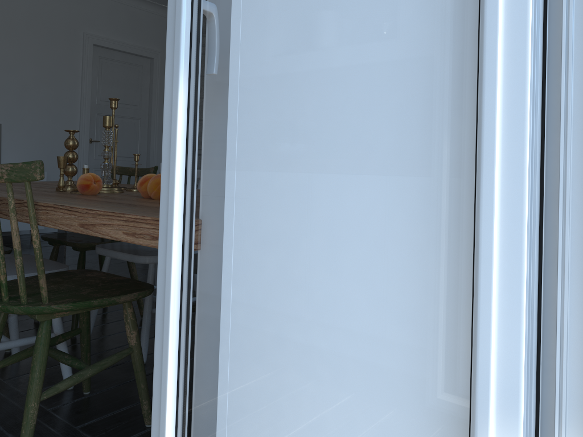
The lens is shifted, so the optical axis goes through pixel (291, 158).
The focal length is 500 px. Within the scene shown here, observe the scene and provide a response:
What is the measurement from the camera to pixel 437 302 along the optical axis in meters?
16.0

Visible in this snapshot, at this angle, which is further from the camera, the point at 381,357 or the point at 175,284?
the point at 381,357

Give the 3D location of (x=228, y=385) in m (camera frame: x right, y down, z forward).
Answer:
(-1.78, 6.44, 14.22)

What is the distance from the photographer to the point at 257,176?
16.2 metres

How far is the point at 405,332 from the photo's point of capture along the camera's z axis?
51.7ft

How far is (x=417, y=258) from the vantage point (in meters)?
16.4

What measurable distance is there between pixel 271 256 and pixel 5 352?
14023 millimetres

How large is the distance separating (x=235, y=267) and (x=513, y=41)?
15.5 meters

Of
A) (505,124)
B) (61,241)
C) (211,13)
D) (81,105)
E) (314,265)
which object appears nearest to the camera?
(505,124)

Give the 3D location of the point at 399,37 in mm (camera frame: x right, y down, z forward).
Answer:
(3538, -3968, 16443)

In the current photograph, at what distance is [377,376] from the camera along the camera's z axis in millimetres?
15283

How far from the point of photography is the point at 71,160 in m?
2.01

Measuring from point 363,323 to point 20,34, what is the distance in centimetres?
1327

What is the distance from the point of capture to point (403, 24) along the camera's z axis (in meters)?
16.3

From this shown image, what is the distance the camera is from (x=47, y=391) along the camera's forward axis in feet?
4.43

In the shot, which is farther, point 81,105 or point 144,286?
point 81,105

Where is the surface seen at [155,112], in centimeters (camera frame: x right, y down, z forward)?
(-193, -66, 708)

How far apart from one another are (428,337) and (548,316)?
1657 cm

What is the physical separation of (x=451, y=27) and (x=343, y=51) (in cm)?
355

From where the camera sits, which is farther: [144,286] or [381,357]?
[381,357]

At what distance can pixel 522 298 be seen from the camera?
1.56ft

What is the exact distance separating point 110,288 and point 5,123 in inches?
191

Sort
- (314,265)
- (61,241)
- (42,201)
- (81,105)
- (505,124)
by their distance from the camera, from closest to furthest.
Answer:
(505,124)
(42,201)
(61,241)
(81,105)
(314,265)
